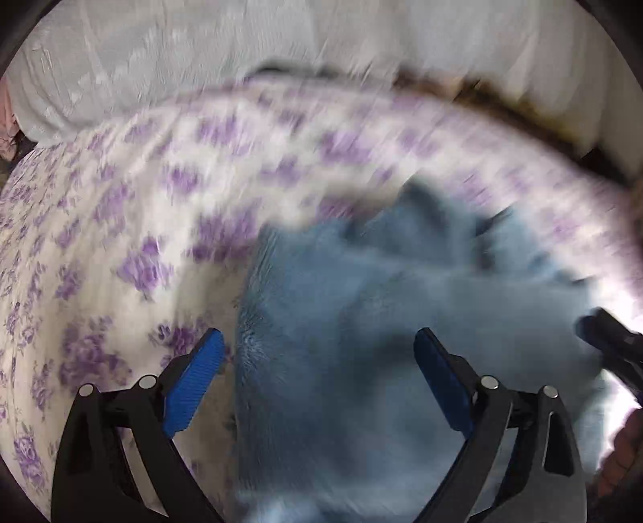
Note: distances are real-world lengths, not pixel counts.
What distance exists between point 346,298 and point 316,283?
0.018 metres

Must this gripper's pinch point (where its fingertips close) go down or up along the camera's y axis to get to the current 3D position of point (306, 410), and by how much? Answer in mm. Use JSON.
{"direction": "down", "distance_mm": 32}

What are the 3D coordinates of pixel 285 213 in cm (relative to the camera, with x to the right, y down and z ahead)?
(-2.8, -4.4, 20.6)

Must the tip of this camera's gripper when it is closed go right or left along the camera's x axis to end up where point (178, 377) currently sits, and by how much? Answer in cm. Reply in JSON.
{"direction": "left", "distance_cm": 5.0}

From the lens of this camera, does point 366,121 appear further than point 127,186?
Yes

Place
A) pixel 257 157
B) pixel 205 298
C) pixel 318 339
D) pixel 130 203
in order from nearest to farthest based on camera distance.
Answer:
pixel 318 339 → pixel 205 298 → pixel 130 203 → pixel 257 157

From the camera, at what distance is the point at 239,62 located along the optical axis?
1.120 feet

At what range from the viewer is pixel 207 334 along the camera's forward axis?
10.2 cm

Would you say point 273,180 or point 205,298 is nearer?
point 205,298

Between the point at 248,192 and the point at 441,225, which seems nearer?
the point at 441,225

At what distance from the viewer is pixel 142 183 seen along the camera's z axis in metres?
0.196

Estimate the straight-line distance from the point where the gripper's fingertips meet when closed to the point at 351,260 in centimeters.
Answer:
4.2

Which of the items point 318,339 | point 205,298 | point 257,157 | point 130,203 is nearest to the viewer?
point 318,339

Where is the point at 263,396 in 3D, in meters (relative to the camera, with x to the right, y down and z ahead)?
(-0.026, 0.061, 0.102)

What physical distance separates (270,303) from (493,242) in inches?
6.99

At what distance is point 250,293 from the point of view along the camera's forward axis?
12.6 cm

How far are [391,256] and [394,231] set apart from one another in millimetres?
20

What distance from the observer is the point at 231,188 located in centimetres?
21.8

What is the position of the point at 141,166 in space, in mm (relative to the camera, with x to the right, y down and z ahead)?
(-201, -111, 211)

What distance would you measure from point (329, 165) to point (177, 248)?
0.550ft

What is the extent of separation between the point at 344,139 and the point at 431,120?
14.2cm

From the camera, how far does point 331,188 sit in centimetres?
22.6

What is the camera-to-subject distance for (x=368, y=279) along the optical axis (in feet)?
0.434

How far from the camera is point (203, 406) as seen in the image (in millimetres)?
115

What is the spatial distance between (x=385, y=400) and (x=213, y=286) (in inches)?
5.16

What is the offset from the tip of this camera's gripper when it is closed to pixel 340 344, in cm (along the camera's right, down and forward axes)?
(1.1, 0.4, -1.4)

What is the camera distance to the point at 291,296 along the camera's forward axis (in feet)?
0.413
